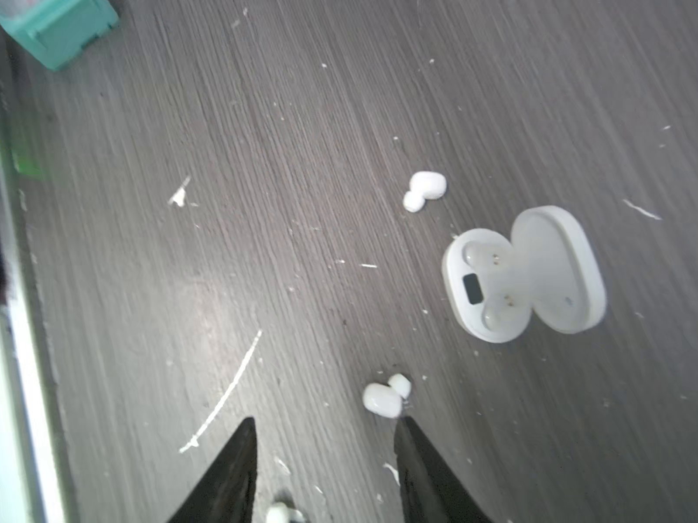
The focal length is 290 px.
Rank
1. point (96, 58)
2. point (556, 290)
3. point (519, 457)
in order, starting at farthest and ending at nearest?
point (96, 58) → point (519, 457) → point (556, 290)

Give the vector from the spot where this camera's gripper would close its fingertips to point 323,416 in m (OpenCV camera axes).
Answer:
(-0.008, 0.034, 0.076)

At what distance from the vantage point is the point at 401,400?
0.549 ft

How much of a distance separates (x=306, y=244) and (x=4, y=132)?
220 mm

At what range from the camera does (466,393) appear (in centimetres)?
17.7

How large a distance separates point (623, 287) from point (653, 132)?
101 mm

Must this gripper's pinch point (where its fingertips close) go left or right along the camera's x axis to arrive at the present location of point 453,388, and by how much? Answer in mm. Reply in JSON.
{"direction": "right", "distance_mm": 69}

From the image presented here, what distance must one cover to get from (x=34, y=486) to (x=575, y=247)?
311 mm

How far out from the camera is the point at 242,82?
0.648ft

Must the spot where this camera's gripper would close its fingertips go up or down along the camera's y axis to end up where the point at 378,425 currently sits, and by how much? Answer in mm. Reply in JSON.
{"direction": "down", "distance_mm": 38}

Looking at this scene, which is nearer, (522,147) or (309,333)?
(309,333)

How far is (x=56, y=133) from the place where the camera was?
18.5 cm

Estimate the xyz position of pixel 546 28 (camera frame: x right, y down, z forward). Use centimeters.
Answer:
(13.6, -15.1, 21.5)

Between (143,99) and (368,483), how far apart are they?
27.1cm

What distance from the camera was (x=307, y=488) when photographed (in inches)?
6.44

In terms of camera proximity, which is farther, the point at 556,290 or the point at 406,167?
the point at 406,167

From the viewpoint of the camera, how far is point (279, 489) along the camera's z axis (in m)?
0.162

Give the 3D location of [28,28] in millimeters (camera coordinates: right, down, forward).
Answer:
(-196, -135, 166)

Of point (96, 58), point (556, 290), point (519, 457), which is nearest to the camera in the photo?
point (556, 290)

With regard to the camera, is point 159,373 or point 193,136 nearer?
point 159,373

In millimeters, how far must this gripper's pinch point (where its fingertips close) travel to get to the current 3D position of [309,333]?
85

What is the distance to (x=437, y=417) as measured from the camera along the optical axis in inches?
6.83

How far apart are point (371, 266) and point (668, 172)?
20.1cm

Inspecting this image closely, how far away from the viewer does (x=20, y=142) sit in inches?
7.21

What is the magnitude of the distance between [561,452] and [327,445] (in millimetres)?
134

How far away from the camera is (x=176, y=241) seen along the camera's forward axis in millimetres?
180

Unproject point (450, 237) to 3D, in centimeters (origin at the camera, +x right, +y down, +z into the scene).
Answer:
(6.3, -1.4, 19.0)
